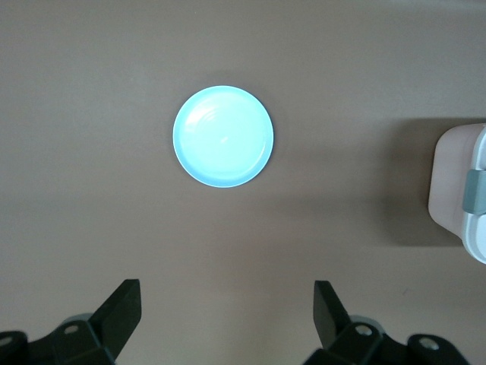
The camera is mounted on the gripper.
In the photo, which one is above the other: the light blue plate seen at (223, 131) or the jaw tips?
the light blue plate seen at (223, 131)

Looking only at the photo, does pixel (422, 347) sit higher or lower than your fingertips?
lower

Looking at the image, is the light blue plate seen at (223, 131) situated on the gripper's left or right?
left

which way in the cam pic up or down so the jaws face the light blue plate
up

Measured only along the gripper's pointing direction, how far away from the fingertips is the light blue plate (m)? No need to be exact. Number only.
0.40

